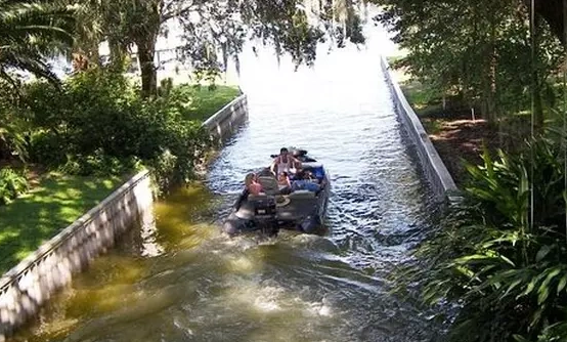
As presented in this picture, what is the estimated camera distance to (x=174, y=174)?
1425 centimetres

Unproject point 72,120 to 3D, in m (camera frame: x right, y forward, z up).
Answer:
(-4.68, 13.24, 1.12)

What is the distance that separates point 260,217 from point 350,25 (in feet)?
25.8

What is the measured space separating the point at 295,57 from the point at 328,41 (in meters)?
1.58

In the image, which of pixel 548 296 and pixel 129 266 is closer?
pixel 548 296

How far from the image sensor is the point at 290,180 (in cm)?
1238

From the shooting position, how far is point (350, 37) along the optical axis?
1843 centimetres

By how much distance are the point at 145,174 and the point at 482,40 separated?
7.21 meters

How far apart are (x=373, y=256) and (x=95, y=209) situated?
4.75 metres

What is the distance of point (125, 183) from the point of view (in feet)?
39.9

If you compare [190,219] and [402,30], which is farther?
[402,30]

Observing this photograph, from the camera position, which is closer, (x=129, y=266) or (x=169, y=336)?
(x=169, y=336)

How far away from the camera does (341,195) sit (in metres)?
13.4

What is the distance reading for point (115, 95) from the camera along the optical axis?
45.2 feet

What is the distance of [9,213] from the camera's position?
10067 millimetres

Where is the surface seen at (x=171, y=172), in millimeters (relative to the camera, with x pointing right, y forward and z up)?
(-2612, 14111, -36)

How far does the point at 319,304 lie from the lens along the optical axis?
8.00 meters

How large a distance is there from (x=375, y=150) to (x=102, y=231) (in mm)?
9402

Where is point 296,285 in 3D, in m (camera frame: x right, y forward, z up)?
(0.17, 8.61, -1.59)

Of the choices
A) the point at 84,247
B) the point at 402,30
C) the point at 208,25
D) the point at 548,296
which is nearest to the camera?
the point at 548,296

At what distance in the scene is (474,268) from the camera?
5081 mm

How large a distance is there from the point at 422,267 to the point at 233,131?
16545mm

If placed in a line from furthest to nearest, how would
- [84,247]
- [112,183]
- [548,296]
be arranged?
[112,183]
[84,247]
[548,296]
